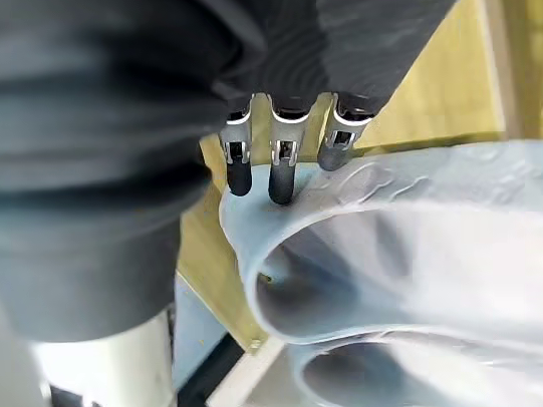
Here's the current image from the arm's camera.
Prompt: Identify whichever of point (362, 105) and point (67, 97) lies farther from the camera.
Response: point (362, 105)

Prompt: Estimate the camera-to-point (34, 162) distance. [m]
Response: 0.041

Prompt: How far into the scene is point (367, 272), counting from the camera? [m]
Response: 0.155

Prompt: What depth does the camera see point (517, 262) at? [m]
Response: 0.113

